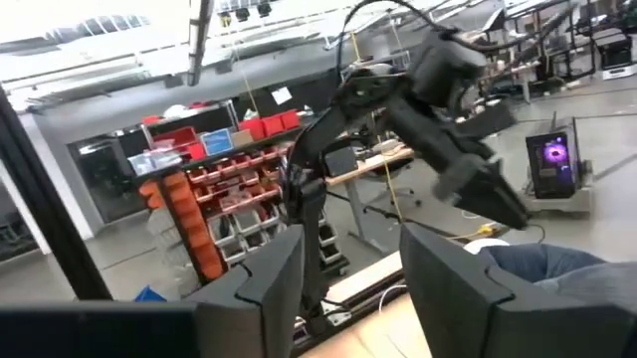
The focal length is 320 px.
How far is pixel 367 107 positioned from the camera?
0.425 m

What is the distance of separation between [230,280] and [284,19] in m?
5.276

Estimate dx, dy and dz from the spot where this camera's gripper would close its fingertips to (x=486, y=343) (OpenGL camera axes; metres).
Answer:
(0.021, -0.012, 0.049)

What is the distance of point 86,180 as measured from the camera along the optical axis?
4.519 meters

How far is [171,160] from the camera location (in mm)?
2515

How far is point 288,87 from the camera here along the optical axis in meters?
4.942

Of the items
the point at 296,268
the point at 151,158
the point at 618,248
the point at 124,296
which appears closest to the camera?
the point at 296,268

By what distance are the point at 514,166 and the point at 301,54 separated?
11.458ft

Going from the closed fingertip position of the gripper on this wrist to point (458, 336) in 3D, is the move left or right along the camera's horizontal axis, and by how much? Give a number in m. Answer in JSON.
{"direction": "right", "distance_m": 0.020}

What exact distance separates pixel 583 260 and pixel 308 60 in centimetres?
520.0

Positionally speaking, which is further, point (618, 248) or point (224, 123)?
point (224, 123)

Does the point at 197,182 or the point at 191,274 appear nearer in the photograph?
the point at 197,182

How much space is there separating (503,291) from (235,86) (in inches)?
204.28

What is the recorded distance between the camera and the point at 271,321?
0.063 m

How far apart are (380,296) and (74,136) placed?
5144 mm

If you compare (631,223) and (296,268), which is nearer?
(296,268)

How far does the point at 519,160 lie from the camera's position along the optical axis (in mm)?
3416

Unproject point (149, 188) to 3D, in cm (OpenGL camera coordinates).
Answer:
(-133.8, -5.7, -249.6)

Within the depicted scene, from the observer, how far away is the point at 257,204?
2316mm

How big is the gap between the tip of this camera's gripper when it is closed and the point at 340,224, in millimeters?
3338

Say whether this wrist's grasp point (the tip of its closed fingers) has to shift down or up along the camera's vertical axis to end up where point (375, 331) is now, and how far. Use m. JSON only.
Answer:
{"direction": "down", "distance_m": 0.325}

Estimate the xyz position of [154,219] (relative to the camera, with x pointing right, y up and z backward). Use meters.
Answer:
(-1.312, -0.303, -2.522)

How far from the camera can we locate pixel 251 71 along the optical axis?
4898mm

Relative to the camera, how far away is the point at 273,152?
228.3 cm

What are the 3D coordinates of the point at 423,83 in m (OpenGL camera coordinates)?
(0.123, 0.117, -0.378)

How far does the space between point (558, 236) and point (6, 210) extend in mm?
6370

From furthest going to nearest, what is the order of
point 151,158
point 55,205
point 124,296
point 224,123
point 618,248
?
point 224,123 → point 124,296 → point 151,158 → point 618,248 → point 55,205
